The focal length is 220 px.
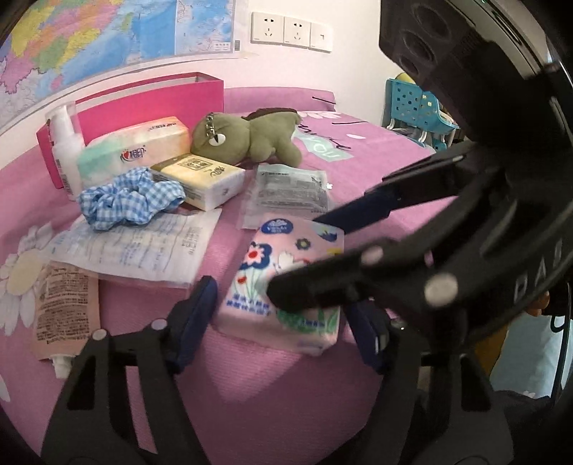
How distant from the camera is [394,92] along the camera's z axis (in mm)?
661

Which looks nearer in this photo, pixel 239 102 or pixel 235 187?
pixel 235 187

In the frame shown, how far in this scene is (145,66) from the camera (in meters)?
0.299

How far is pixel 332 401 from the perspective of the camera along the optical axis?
85 millimetres

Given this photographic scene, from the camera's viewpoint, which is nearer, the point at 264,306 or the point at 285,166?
the point at 264,306

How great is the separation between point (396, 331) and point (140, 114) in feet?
1.067

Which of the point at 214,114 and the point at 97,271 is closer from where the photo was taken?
the point at 97,271

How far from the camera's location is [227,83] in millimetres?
433

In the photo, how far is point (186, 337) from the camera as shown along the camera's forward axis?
7.4 cm

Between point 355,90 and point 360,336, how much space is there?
801mm

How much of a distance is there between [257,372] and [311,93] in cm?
65.5

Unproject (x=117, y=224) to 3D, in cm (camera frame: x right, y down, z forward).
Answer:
(-12.8, 0.0, 14.2)

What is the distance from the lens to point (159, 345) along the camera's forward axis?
0.062 m

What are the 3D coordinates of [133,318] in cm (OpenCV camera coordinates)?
(-9.0, 5.8, 10.6)

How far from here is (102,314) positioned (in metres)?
0.102

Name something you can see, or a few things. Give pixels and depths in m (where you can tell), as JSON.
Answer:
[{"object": "blue checked scrunchie", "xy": [129, 200], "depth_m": 0.141}, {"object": "yellow tissue pack", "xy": [204, 179], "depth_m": 0.179}, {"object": "pink floral tissue pack", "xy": [279, 250]}, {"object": "open pink box", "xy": [150, 104], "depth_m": 0.218}, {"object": "beige tube", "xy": [64, 308]}, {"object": "white pump bottle", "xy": [66, 150]}]

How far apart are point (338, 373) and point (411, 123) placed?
90.0 cm

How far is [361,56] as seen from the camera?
21.60 inches
